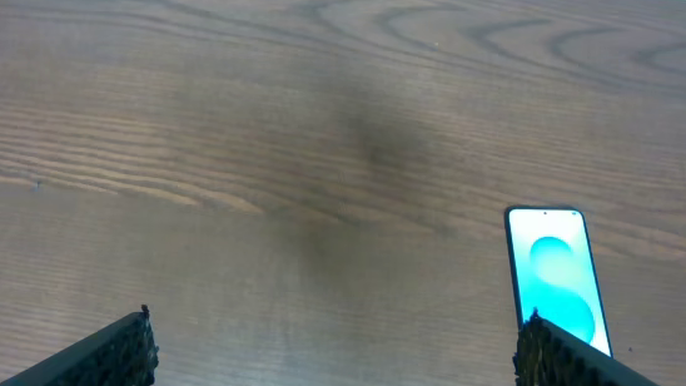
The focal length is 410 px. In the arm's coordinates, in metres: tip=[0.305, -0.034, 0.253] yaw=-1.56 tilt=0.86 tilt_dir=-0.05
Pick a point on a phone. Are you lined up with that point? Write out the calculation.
Phone: at (553, 273)
Where the gripper would land if lowered straight down: (318, 360)
Gap right in the image: about 0.210 m
Gap up in the image: about 0.073 m
Image right, in the arm's axes = (cos(yaw), sin(yaw)) = (cos(-1.56), sin(-1.56)) = (0.011, -1.000)
Image up, in the arm's axes = (-sin(yaw), cos(yaw)) = (1.000, 0.011)
Move = gap right * image right + gap up * image up = 0.210 * (0.011, -1.000) + 0.073 * (1.000, 0.011) = (0.075, -0.209) m
Target = tip + move = (0.305, -0.034) + (0.075, -0.209) = (0.380, -0.243) m
Distance to move = sqrt(0.075^2 + (-0.209)^2) = 0.222 m
Lined up (within 0.02 m)? 0.222 >= 0.02, so no
